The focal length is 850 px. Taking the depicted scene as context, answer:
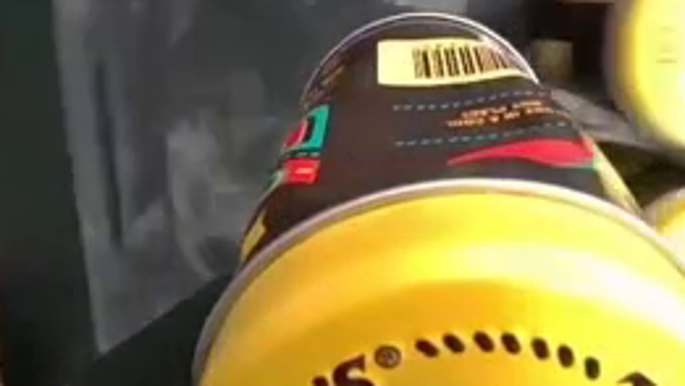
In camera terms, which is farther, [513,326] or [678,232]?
[678,232]

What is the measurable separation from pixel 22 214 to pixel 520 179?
0.269 m

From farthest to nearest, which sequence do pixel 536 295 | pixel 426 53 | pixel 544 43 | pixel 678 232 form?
pixel 544 43 → pixel 678 232 → pixel 426 53 → pixel 536 295

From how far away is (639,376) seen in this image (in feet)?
0.207

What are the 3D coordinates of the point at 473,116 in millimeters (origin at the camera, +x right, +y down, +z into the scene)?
(14, -8, 92)

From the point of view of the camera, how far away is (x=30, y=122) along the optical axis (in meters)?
0.301

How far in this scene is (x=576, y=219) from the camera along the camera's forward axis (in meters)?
0.069

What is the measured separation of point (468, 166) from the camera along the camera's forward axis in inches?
3.04

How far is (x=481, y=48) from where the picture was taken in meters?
0.120

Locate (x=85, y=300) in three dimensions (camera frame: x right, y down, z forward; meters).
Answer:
(-0.095, 0.040, 0.317)

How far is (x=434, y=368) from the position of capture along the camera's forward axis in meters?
0.064

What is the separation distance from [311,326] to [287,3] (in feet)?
0.779

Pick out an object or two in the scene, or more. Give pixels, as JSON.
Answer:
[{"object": "clear bin", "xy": [132, 32]}]

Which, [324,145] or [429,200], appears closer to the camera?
[429,200]

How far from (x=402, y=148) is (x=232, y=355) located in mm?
28

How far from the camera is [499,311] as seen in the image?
6.2cm

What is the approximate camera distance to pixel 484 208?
68 millimetres

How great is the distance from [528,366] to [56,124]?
267 millimetres
